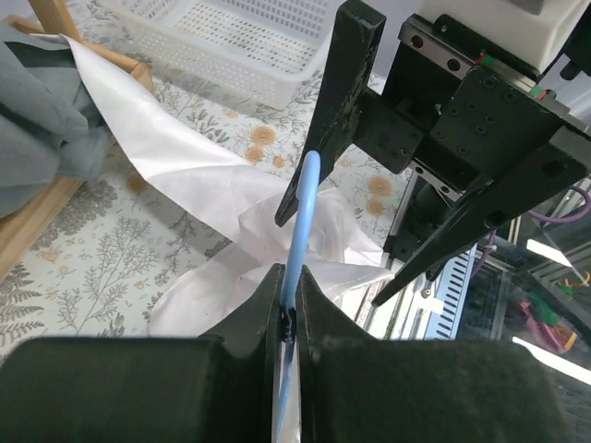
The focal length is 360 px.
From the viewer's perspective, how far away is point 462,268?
52.1cm

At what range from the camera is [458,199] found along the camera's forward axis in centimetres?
19.8

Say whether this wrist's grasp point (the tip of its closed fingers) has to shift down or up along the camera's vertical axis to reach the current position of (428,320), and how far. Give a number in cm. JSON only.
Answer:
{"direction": "down", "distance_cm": 10.8}

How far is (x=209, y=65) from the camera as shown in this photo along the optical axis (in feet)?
1.816

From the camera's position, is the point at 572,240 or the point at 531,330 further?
the point at 572,240

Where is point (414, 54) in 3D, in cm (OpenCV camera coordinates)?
(5.9, -8.6, 17.9)

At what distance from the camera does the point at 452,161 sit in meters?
0.217

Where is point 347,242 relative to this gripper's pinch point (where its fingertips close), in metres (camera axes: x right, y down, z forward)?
(0.070, 0.003, 0.330)

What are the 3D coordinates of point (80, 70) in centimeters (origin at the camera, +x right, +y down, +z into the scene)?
(-25.4, -18.2, 41.5)

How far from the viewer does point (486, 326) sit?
1.590ft

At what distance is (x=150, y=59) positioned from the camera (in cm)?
62.1

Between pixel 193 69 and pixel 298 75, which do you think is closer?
pixel 298 75

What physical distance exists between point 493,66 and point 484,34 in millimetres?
15

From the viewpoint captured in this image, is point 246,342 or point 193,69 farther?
point 193,69

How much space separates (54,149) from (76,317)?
19.7 centimetres

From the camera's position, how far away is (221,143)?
561 millimetres

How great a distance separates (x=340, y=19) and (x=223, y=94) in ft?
1.613

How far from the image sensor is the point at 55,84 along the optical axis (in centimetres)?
40.1

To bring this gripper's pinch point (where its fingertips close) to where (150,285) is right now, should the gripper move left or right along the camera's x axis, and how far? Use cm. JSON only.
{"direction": "left", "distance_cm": 18.0}

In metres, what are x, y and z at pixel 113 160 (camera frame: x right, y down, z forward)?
(-0.270, -0.097, 0.521)

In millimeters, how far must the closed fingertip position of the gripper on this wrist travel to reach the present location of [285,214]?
80

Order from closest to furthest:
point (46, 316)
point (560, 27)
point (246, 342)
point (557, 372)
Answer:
1. point (246, 342)
2. point (560, 27)
3. point (46, 316)
4. point (557, 372)

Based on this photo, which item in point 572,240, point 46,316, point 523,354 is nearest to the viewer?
point 523,354

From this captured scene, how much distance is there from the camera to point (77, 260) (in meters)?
0.449

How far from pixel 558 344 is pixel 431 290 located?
0.186 m

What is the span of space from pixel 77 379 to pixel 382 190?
0.559 metres

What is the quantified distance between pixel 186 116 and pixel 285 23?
0.959 feet
